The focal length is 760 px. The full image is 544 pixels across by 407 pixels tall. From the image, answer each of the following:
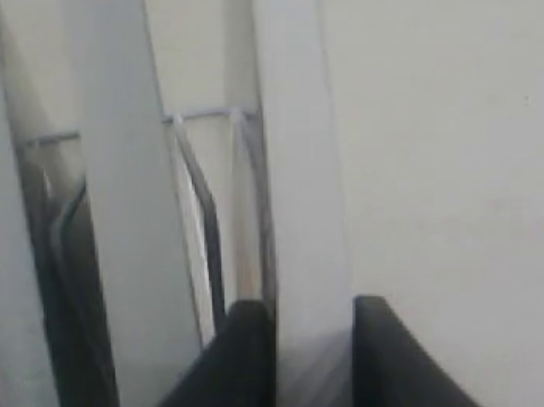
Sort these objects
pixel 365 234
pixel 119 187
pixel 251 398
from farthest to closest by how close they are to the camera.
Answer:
pixel 365 234 > pixel 119 187 > pixel 251 398

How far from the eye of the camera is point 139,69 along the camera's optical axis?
15.8cm

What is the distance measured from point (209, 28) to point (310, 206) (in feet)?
1.002

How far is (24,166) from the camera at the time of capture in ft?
0.545

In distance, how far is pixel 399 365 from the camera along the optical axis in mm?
92

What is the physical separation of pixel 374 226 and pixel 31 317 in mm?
245

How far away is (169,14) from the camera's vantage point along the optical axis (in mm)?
401

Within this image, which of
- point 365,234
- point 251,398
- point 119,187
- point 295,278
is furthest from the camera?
point 365,234

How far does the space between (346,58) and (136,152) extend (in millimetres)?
263

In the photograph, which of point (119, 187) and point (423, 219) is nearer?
point (119, 187)

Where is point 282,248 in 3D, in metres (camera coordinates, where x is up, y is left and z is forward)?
(-0.006, -0.002, 0.110)

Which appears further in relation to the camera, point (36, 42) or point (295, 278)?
point (36, 42)

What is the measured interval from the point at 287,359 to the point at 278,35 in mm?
49

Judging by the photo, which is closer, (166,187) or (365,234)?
(166,187)

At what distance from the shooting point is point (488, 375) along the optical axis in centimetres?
36.3

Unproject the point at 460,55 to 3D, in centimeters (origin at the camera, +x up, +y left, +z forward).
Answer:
(7.9, -10.0, 40.3)

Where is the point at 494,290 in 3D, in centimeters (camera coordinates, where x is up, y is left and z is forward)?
(-4.3, -10.9, 37.3)

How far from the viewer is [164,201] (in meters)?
0.152

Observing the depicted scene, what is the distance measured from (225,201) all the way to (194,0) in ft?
0.364

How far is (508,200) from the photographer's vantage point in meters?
0.384

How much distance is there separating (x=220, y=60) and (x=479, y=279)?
0.563 ft

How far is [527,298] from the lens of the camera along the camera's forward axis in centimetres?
37.3

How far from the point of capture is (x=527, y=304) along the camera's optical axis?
0.372 m
